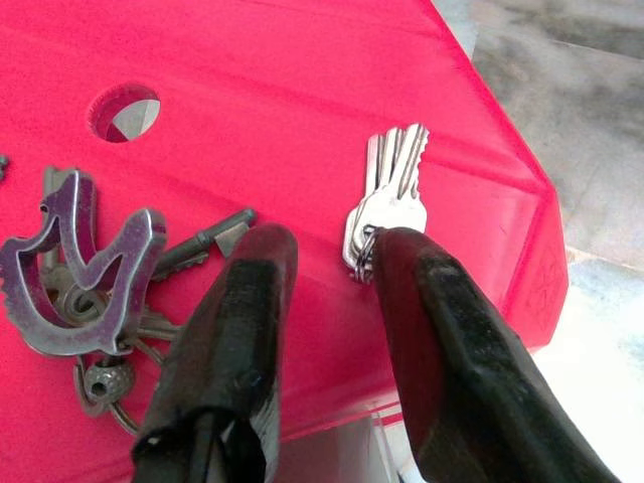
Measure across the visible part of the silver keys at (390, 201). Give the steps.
Actual size ≈ 2.0 cm
Edges: (363, 194), (426, 212)
Size in the image = √((426 − 363)² + (212 − 194)²) = 66 px
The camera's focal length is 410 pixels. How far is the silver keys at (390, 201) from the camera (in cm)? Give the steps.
Distance = focal length × actual size ÷ size in the image = 410 × 2.0 ÷ 66 = 12.4 cm
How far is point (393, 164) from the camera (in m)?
0.128
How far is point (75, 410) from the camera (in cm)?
11.7
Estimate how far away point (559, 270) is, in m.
0.128
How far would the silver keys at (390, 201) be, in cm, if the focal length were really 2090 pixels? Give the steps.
Distance = focal length × actual size ÷ size in the image = 2090 × 2.0 ÷ 66 = 63.3 cm
